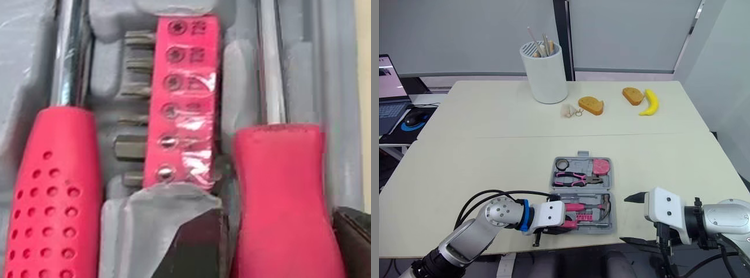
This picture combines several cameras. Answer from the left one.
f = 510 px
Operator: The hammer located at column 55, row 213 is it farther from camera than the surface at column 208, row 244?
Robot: yes
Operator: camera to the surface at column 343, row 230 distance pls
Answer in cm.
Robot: 8.7 cm
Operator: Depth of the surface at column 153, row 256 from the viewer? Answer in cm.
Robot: 11.0 cm
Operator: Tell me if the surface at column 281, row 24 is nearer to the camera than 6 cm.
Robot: no
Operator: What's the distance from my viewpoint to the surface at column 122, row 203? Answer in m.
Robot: 0.118 m
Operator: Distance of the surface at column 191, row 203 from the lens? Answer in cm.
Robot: 11.4 cm
